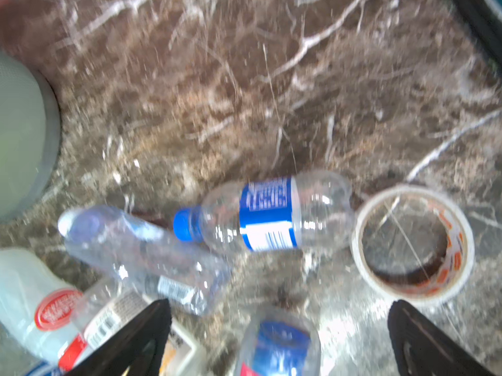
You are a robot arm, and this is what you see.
<question>Could you tell me whether the blue label seen at <266, 198> would fit into a gap 100 mm wide?
[1] Yes [2] No</question>
<answer>1</answer>
<question>I'm curious how long the labelled bottle seen at <286, 213> is.
[1] 274 mm [2] 154 mm</question>
<answer>2</answer>
<question>Which has more distance from the camera: the labelled bottle seen at <286, 213> or the white cap seen at <65, 221>?
[1] the white cap [2] the labelled bottle</question>
<answer>1</answer>
